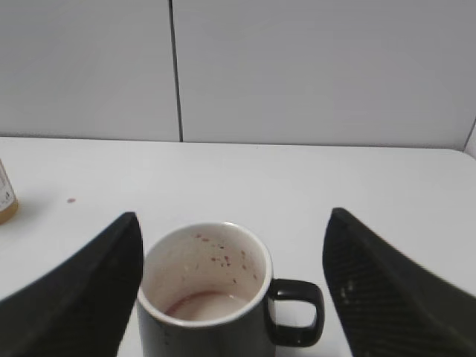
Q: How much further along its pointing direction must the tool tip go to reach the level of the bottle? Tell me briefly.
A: 0.226 metres from the fingertips.
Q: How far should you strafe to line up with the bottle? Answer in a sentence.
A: That's 0.223 metres left.
